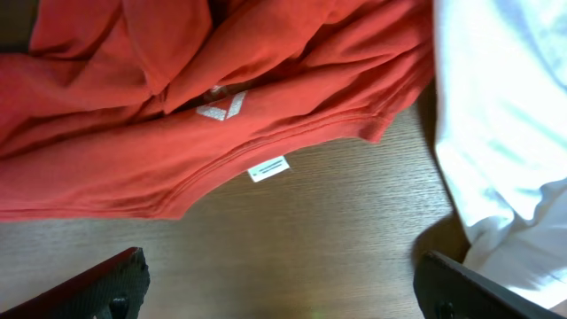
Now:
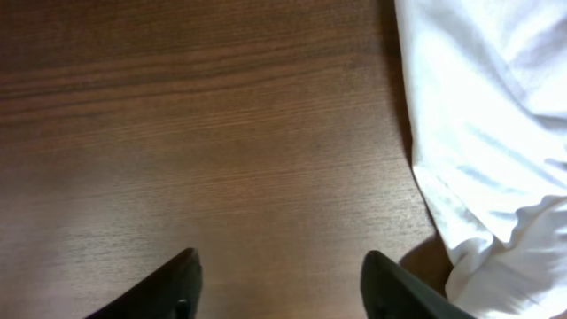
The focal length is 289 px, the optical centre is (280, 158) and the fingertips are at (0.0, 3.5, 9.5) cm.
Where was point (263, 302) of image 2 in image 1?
[279, 282]
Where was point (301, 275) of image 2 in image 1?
[318, 255]
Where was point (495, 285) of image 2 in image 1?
[516, 262]
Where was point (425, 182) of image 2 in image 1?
[447, 161]
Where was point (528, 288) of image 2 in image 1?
[550, 264]
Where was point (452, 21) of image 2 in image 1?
out of view
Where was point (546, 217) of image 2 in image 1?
out of view
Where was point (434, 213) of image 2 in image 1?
[454, 193]
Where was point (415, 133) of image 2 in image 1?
[441, 108]
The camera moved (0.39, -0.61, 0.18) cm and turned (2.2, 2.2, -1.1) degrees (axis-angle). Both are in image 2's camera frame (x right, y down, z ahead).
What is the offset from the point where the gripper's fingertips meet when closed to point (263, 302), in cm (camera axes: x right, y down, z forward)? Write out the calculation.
Match in image 1: (279, 282)
Lens distortion: small
With the camera's turn undone = (279, 282) rotated by (-2.2, -2.2, 1.1) degrees = (265, 295)
Disparity in y = 295 - 302 = -7 px, too small to triangulate
Depth by eye ≈ 28.6 cm
Right of the camera ≈ -1.7 cm
Down from the camera ≈ 14.4 cm
Offset = (right, down, depth) - fingertips = (-1.7, 14.4, 28.6) - (0.0, 3.5, 9.5) = (-1.7, 10.9, 19.1) cm
Between the fingers? no
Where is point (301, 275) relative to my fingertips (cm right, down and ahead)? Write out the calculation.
Match in image 1: (318, 255)
Lens distortion: small
With the camera's turn undone = (318, 255) rotated by (-2.2, -2.2, 1.1) degrees = (305, 268)
Disparity in y = 268 - 275 = -7 px, too small to triangulate
Depth by eye ≈ 27.2 cm
Right of the camera = (x - centre x) × depth / focal length = (301 - 280) × 27.2 / 289 = 2.0 cm
Down from the camera = (y - centre y) × depth / focal length = (275 - 158) × 27.2 / 289 = 11.0 cm
Offset = (right, down, depth) - fingertips = (2.0, 11.0, 27.2) - (0.0, 3.5, 9.5) = (2.0, 7.5, 17.7) cm
Between the fingers? no
